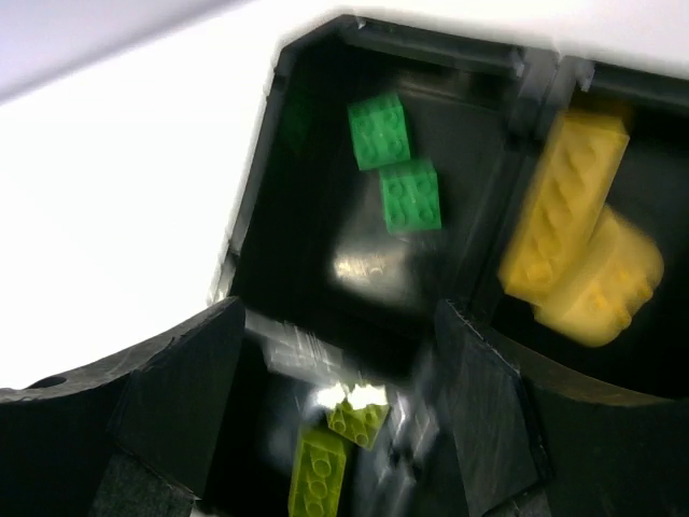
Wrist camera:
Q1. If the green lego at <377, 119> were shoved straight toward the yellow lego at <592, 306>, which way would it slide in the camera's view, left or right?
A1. right

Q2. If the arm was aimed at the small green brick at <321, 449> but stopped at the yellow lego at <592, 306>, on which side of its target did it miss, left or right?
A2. right

